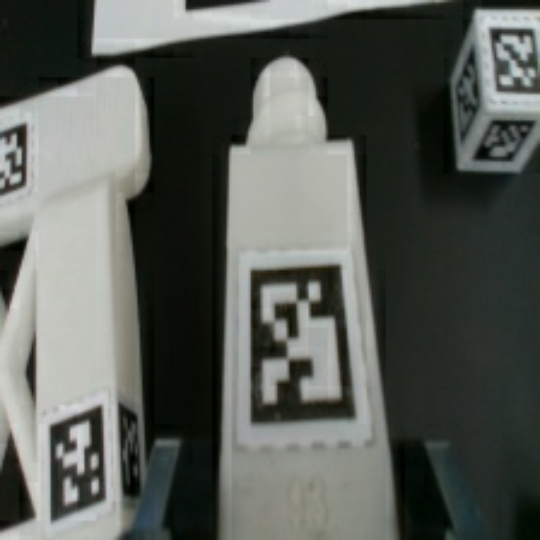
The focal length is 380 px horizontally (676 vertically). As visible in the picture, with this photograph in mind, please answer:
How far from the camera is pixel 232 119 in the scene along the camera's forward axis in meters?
0.20

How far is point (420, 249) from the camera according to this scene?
18.2cm

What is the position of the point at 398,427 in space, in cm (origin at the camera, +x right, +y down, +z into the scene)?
(5.4, 4.0, 16.6)

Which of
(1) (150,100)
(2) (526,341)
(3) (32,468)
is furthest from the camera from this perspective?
(1) (150,100)

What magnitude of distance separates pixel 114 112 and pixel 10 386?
0.08 metres

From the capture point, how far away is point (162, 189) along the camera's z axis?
0.19 meters

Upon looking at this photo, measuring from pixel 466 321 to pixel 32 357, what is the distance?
0.20 meters

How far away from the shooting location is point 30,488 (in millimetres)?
145

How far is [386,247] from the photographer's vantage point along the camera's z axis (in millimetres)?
183

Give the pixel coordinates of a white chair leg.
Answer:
(295, 290)

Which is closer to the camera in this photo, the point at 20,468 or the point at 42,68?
the point at 20,468

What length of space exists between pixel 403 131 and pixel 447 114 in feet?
0.08

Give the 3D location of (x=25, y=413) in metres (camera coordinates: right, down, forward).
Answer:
(-0.100, 0.033, 0.153)

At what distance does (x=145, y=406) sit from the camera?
0.560ft

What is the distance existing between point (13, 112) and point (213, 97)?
0.09 metres

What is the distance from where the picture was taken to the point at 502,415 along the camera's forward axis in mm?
166

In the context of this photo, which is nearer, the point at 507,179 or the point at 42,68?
the point at 507,179

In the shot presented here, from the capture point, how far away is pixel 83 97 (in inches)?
7.06
